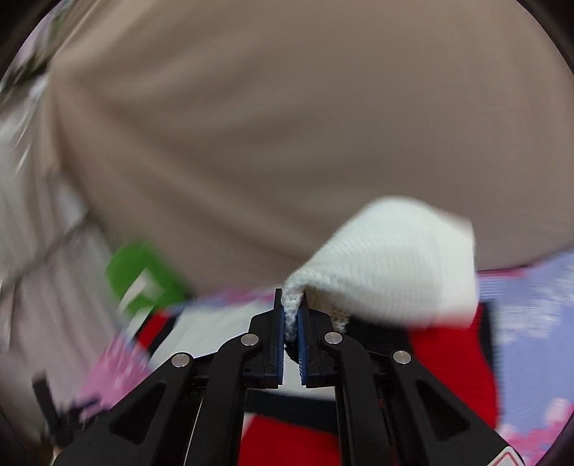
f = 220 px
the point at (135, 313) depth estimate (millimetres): 582
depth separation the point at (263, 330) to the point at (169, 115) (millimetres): 172
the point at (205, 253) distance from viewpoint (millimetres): 468
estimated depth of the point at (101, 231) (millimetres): 574
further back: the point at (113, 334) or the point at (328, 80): point at (113, 334)
